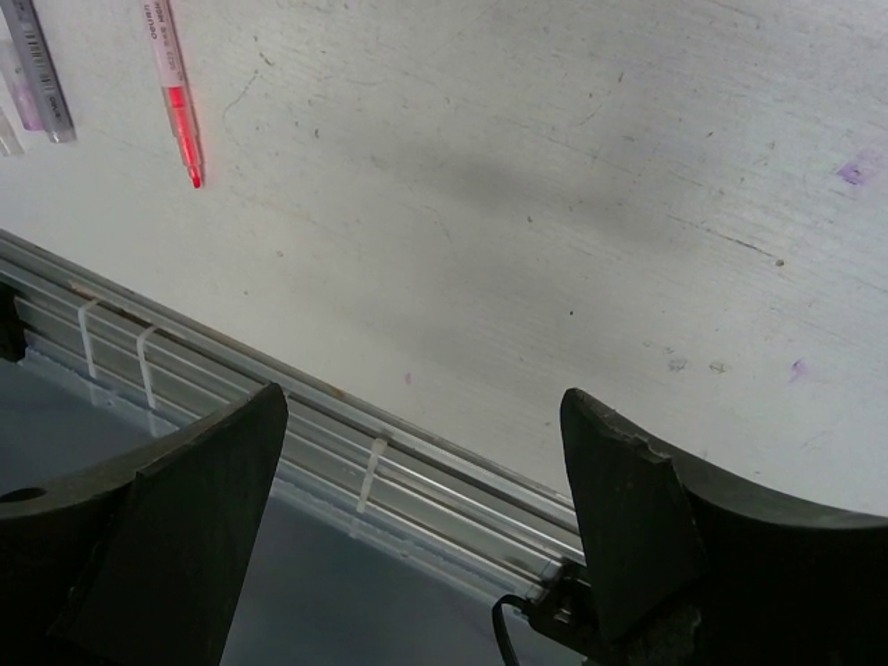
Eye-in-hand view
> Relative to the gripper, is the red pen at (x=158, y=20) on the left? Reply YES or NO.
YES
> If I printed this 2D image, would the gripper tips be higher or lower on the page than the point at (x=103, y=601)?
higher
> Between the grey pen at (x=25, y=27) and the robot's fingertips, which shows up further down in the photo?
the robot's fingertips
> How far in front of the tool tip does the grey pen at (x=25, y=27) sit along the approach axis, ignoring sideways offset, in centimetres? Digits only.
17.7
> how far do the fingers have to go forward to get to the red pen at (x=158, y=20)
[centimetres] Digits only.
15.3
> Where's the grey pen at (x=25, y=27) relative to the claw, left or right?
left
